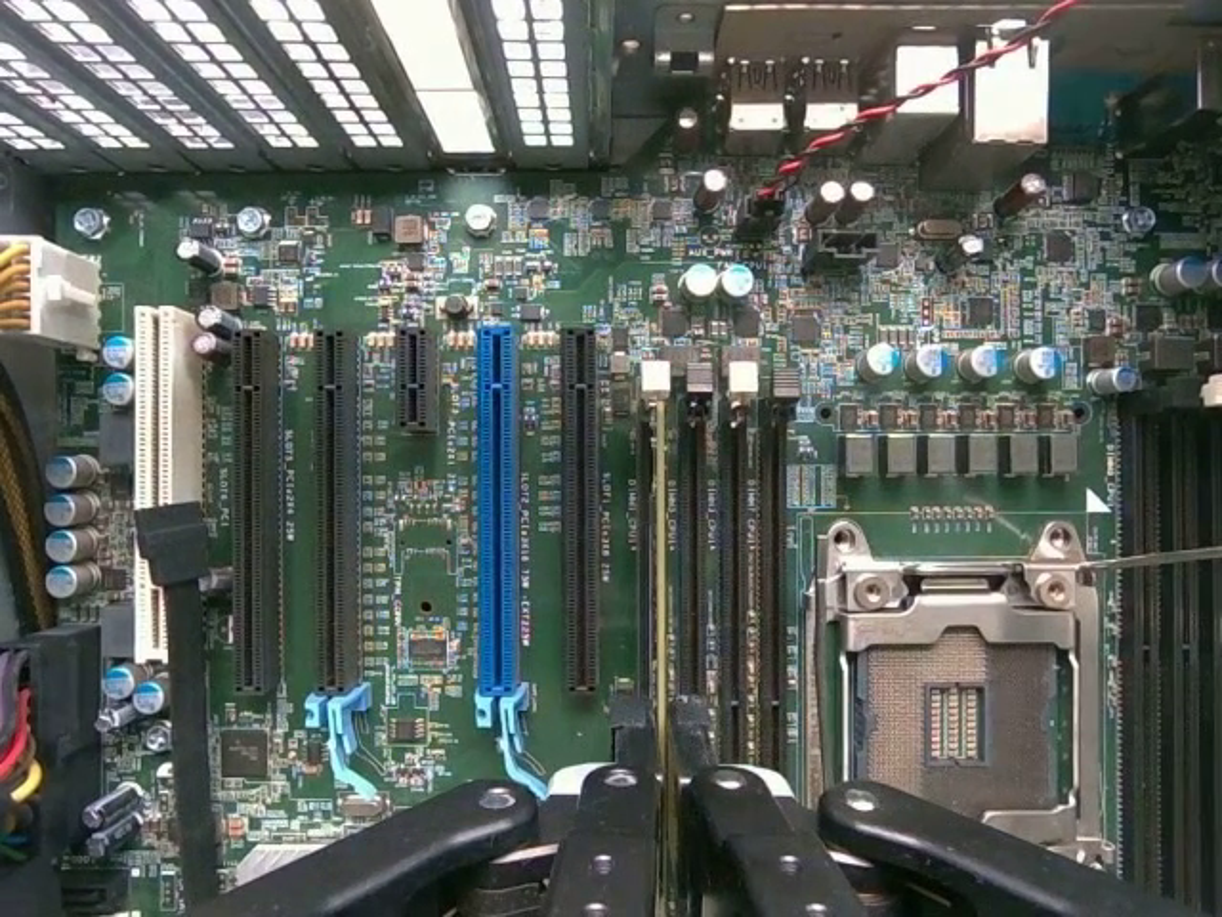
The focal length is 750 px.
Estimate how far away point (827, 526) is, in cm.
19.3
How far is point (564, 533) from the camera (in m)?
0.19
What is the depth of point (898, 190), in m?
0.19
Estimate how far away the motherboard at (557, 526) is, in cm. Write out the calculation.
Physical size ≈ 26.4 cm
Edges: (95, 547), (1118, 502)
Apparent size = sqrt((1118 - 95)^2 + (547 - 502)^2) = 1024 px
Distance from the camera = focal length * physical size / apparent size = 750 * 26.4 / 1024 = 19.3 cm
